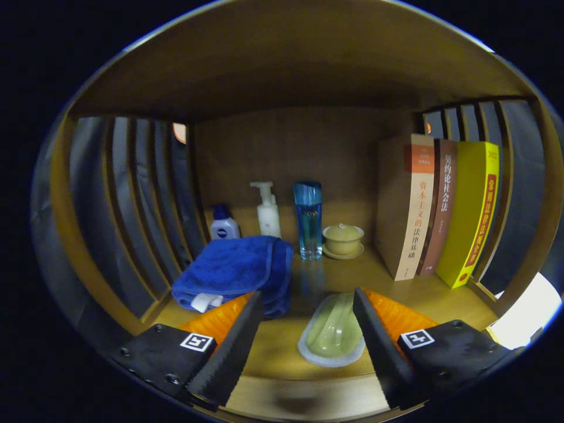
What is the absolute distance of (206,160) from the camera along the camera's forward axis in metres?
0.432

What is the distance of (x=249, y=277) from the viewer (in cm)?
25.4

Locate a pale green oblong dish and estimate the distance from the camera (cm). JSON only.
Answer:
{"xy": [333, 331], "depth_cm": 15.8}

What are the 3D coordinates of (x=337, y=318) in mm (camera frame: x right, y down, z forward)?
(56, 132, 170)

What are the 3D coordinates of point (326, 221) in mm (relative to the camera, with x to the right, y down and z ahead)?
(106, 28, 453)

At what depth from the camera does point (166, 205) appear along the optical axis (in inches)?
12.93

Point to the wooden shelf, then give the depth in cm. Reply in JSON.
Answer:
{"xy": [441, 290], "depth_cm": 22.0}

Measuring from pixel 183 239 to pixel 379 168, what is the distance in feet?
1.530

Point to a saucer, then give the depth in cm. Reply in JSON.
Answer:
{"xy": [345, 257], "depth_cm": 37.8}

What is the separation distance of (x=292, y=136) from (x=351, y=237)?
0.919 feet

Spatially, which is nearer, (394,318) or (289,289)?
(394,318)

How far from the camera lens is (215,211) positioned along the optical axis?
42.8 cm

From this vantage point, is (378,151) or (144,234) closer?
(144,234)

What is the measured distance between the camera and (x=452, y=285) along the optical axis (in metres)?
0.211

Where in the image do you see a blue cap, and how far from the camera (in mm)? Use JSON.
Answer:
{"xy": [220, 211], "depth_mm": 427}

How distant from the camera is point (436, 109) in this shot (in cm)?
25.6

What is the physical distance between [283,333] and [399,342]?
20.2cm

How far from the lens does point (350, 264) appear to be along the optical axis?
1.230 feet

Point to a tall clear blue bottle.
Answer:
(308, 220)

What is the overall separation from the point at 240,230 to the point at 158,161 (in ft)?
0.903

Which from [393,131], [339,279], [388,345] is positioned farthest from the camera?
[393,131]

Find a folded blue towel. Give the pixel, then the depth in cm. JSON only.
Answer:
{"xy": [232, 271], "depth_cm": 26.5}

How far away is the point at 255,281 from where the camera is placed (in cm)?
24.8
